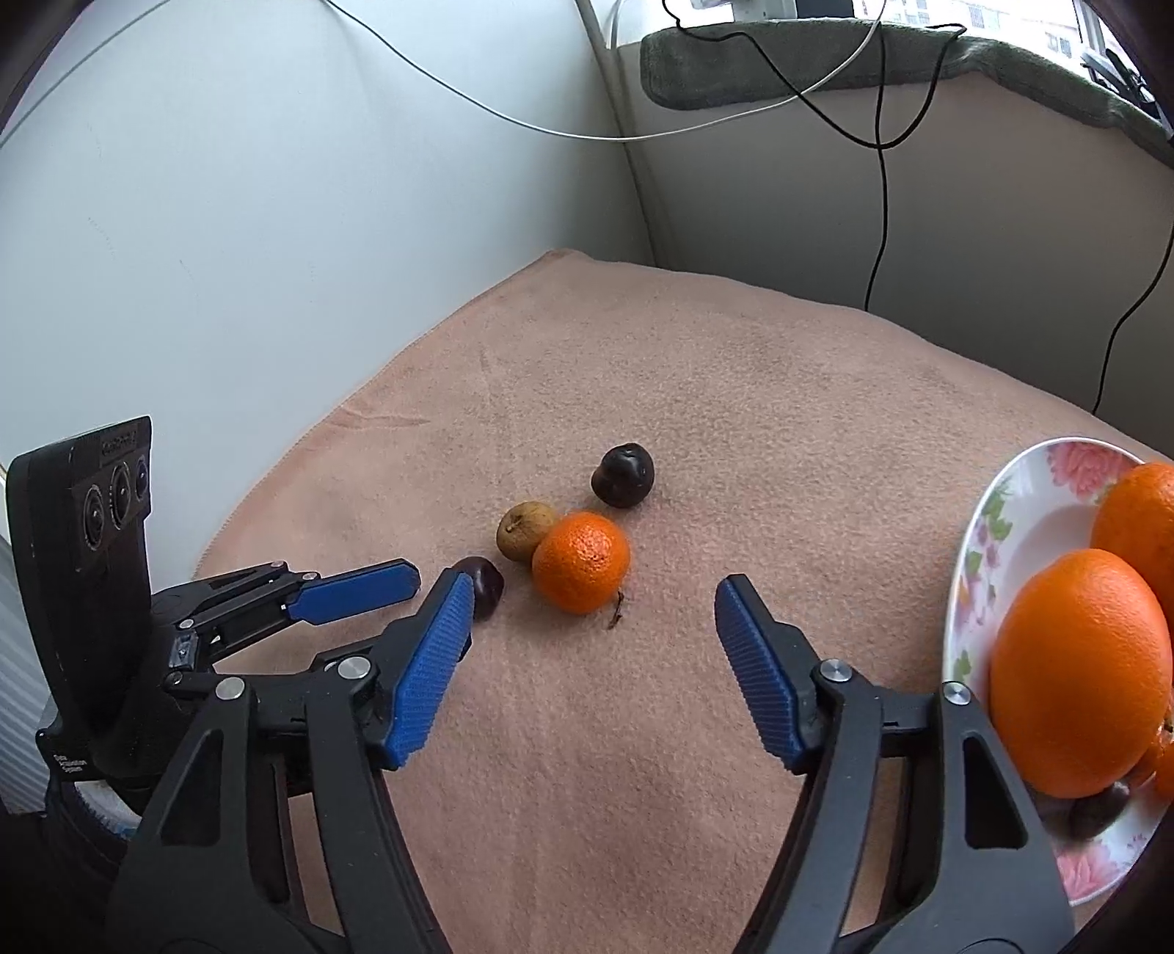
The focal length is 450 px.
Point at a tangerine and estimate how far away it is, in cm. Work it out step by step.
Location: (585, 555)
Edges: (558, 607), (603, 517)
Size in pixels = √((603 − 558)² + (607 − 517)²) = 101 px
Physical size ≈ 3.6 cm
Depth = focal length × physical size ÷ size in pixels = 450 × 3.6 ÷ 101 = 16.0 cm
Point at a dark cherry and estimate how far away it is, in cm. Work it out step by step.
Location: (621, 481)
Edges: (607, 503), (644, 448)
Size in pixels = √((644 − 607)² + (503 − 448)²) = 66 px
Physical size ≈ 2.8 cm
Depth = focal length × physical size ÷ size in pixels = 450 × 2.8 ÷ 66 = 19.1 cm
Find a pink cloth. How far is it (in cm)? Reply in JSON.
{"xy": [593, 796], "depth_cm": 11.7}
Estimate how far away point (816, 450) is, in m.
0.180
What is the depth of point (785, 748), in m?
0.062
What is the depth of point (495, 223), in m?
0.345
